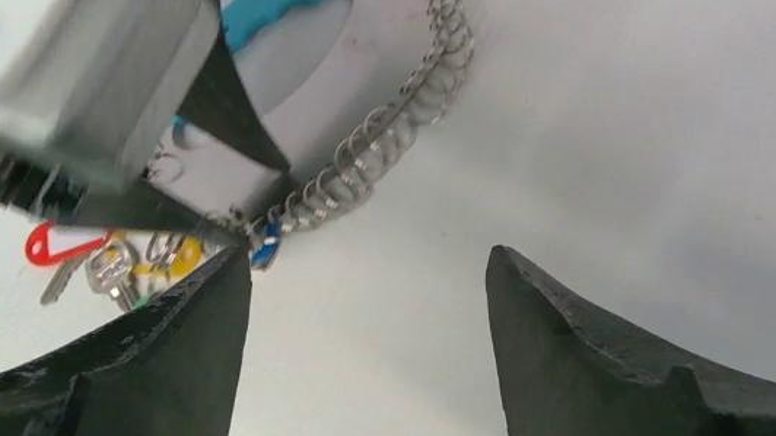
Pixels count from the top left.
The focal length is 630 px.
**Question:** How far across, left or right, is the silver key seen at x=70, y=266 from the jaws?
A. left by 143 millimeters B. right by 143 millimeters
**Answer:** A. left by 143 millimeters

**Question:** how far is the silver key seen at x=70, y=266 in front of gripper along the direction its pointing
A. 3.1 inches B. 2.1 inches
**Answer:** A. 3.1 inches

